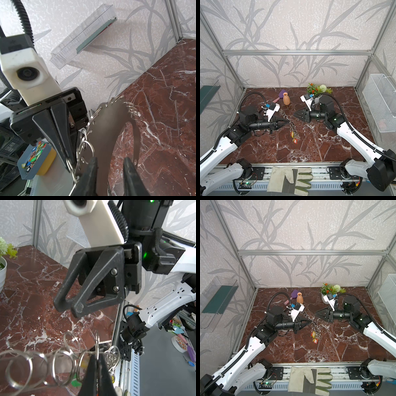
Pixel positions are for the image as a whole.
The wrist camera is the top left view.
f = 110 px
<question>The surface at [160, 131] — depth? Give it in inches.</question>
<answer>15.1 inches</answer>
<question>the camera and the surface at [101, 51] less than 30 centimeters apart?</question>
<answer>No</answer>
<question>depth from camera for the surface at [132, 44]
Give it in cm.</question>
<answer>65.4 centimeters</answer>
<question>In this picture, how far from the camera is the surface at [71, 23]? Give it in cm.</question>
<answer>57.0 centimeters</answer>
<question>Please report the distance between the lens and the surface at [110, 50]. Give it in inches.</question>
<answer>25.7 inches</answer>
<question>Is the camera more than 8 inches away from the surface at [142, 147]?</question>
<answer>Yes</answer>
